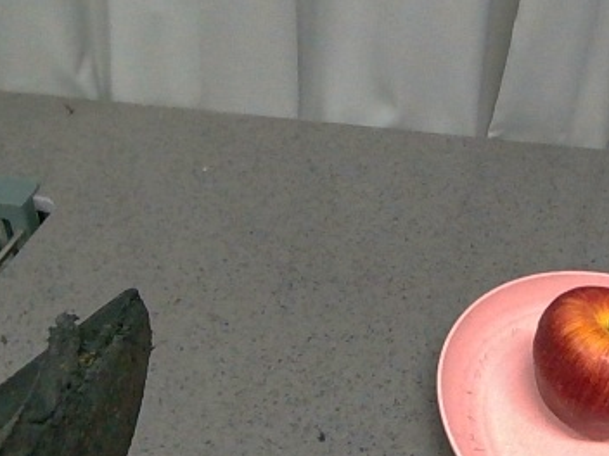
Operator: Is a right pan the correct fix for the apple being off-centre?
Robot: Yes
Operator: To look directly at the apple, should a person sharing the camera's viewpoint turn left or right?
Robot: Right
